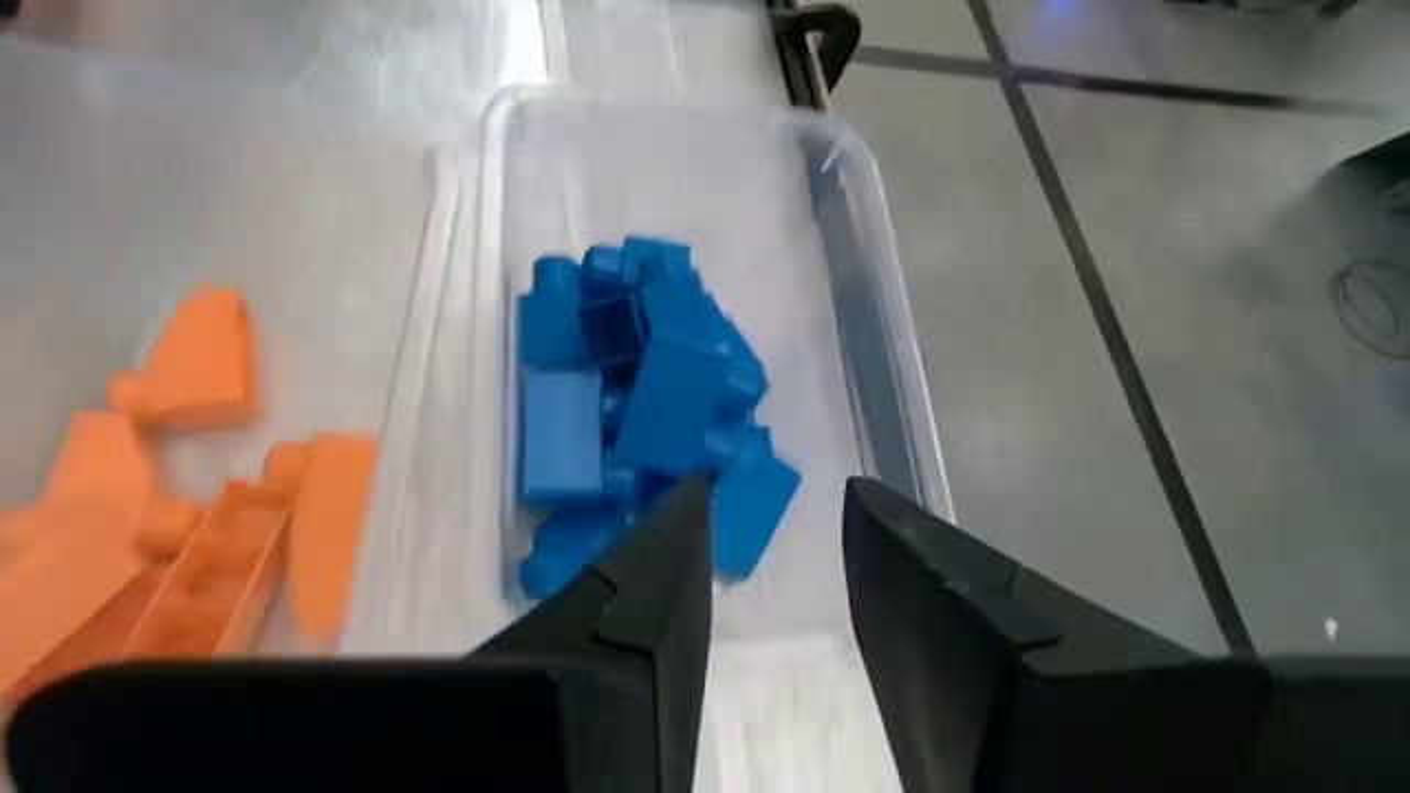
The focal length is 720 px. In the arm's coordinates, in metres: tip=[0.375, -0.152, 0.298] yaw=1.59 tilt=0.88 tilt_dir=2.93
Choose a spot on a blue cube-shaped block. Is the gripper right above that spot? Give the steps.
Blue cube-shaped block: at (677, 388)
Spot straight below the gripper: (569, 701)
Error right in the picture ≈ 0.027 m
Error up in the picture ≈ 0.126 m
Picture right, in the arm's axes = (cos(yaw), sin(yaw)) = (cos(1.59), sin(1.59)) = (-0.019, 1.000)
Picture up, in the arm's axes = (-sin(yaw), cos(yaw)) = (-1.000, -0.019)
Move = error right × picture right + error up × picture up = 0.027 × (-0.019, 1.000) + 0.126 × (-1.000, -0.019) = (-0.127, 0.025) m
Target = tip + move = (0.375, -0.152) + (-0.127, 0.025) = (0.248, -0.127) m
Length of the move = √((-0.127)² + 0.025²) = 0.129 m
Lined up (within 0.02 m)? 0.129 ≥ 0.02, so no
